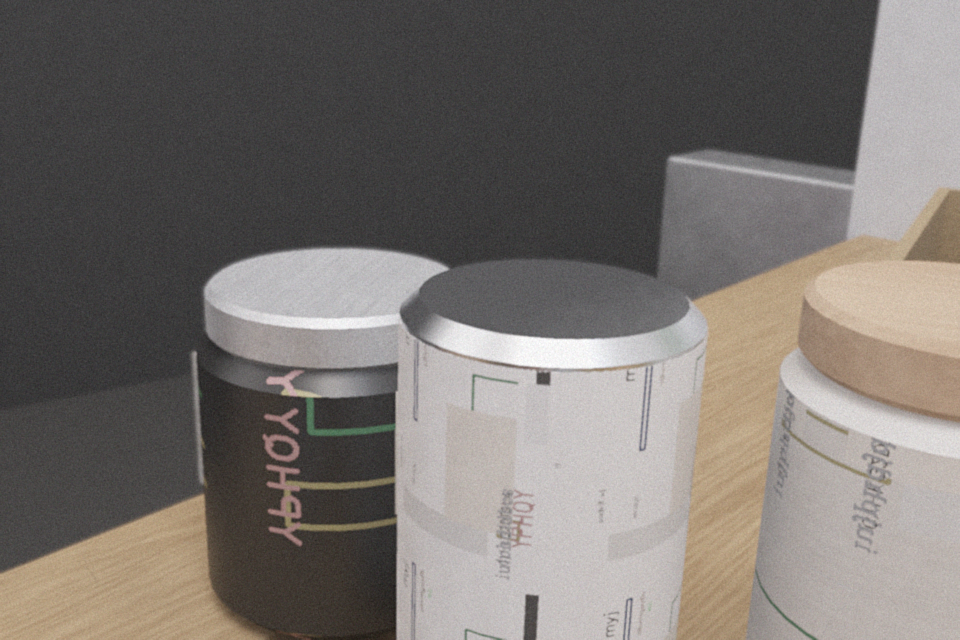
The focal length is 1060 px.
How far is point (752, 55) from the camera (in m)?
3.332
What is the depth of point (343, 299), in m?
0.295
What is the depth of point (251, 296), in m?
0.295
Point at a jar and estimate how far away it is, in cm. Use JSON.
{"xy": [305, 438], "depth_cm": 28.4}
